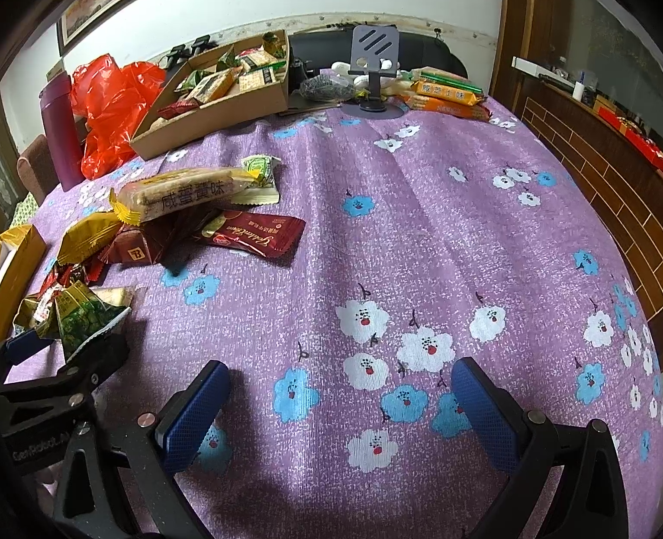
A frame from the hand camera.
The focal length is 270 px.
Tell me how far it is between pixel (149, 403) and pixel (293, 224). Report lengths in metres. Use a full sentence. Taking depth into account, pixel (149, 403) and pixel (293, 224) are 0.127 meters apart.
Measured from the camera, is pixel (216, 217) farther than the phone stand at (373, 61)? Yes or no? no
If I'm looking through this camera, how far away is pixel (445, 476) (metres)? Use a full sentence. The photo places pixel (445, 476) at a depth of 0.074 meters.
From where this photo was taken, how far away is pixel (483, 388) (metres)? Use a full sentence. Pixel (483, 388) has a depth from the camera of 0.077 meters.
